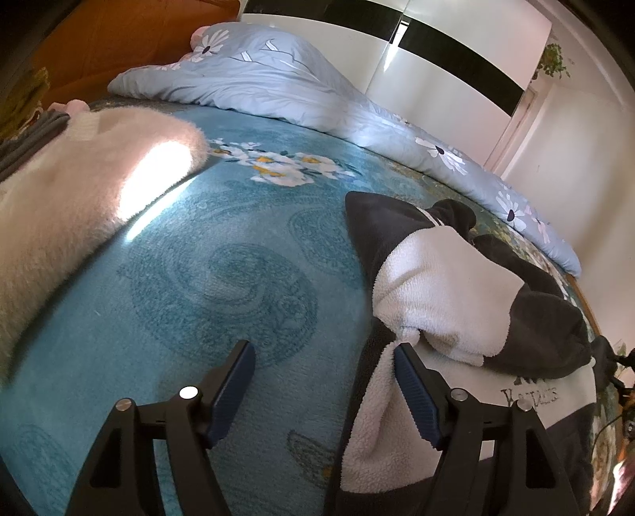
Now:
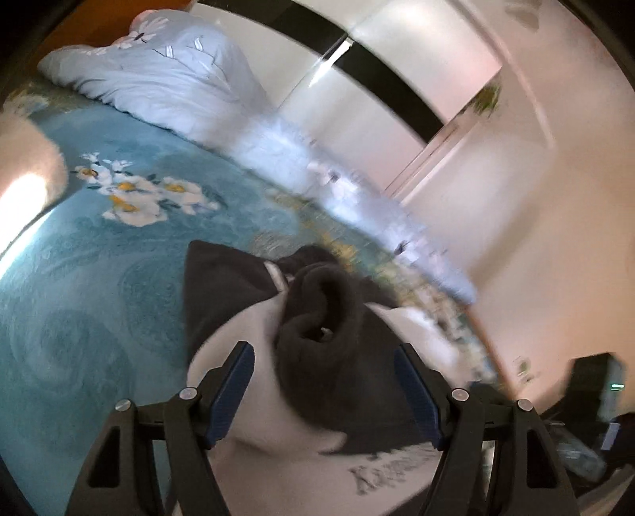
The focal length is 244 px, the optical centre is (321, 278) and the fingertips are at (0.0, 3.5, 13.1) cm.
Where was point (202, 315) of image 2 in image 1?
[379, 240]
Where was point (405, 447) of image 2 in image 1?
[539, 380]
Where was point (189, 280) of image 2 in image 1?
[355, 220]
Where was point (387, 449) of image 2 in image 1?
[527, 378]
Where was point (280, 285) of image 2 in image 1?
[434, 221]
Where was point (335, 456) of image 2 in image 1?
[489, 369]
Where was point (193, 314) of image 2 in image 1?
[369, 241]
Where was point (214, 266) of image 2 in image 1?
[376, 208]
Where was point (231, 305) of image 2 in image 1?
[403, 230]
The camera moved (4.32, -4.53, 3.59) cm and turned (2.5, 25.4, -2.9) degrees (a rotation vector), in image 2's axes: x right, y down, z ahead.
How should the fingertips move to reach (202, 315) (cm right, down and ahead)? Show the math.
Match in image 1: (379, 240)
Lens distortion: too large to triangulate
Estimated depth: about 15.1 cm
Right of the camera: about -8.1 cm
Down from the camera: about 2.5 cm
Offset = (right, down, depth) - fingertips = (-8.1, 2.5, 15.1) - (0.0, 3.5, 13.1) = (-8.1, -1.0, 2.0) cm
Between the fingers? no
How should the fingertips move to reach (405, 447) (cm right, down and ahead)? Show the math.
Match in image 1: (539, 380)
Lens distortion: too large to triangulate
Estimated depth: about 18.2 cm
Right of the camera: about 8.0 cm
Down from the camera: about 16.0 cm
Offset = (right, down, depth) - fingertips = (8.0, 16.0, 18.2) - (0.0, 3.5, 13.1) = (8.0, 12.5, 5.1) cm
Between the fingers? no
